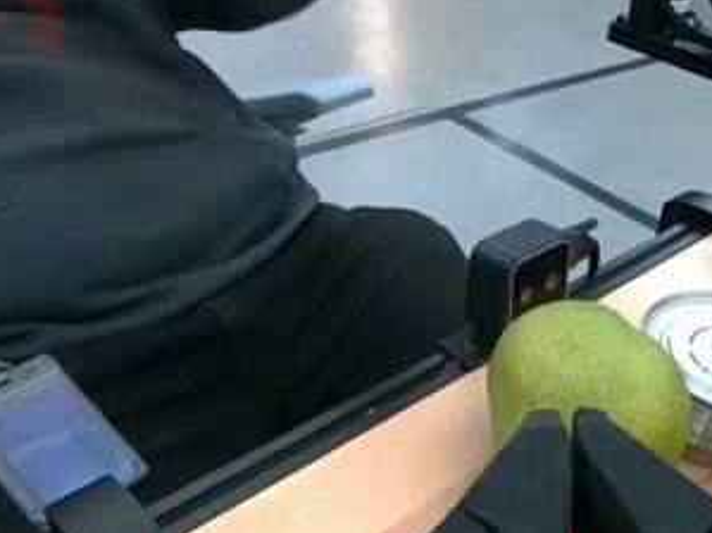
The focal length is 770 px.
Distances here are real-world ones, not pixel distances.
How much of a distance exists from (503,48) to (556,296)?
2.87 m

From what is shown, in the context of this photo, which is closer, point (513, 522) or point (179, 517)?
point (513, 522)

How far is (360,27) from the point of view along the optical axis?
3192 mm

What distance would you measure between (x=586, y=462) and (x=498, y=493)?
0.01m

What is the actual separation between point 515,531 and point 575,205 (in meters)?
2.12

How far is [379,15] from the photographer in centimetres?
332.1

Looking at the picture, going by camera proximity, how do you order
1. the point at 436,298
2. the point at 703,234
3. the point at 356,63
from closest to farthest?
the point at 703,234, the point at 436,298, the point at 356,63

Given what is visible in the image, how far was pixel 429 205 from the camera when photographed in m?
2.08

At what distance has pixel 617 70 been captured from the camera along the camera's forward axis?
2958 millimetres

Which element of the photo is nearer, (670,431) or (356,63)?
(670,431)

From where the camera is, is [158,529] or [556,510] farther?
[158,529]

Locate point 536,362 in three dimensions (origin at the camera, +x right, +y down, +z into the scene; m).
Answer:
(0.065, 0.034, 0.269)

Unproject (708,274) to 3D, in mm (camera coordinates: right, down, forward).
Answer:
(204, 4, 421)

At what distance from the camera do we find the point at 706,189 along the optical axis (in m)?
2.16

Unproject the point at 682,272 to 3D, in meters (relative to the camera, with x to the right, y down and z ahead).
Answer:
(0.189, 0.003, 0.424)

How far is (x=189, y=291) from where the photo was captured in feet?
1.86

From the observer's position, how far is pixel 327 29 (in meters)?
3.14

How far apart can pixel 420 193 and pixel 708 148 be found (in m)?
1.03

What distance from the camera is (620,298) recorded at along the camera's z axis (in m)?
0.40

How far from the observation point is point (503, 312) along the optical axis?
35.3cm

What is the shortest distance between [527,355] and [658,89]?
9.328 ft

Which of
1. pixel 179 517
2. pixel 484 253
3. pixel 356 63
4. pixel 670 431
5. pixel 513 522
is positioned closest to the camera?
pixel 513 522
